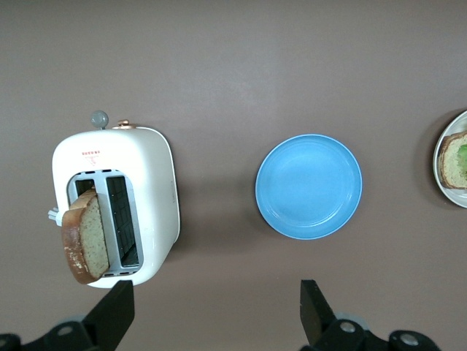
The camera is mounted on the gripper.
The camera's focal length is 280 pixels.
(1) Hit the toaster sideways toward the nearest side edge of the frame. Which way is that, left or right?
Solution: left
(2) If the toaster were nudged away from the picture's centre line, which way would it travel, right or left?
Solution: left
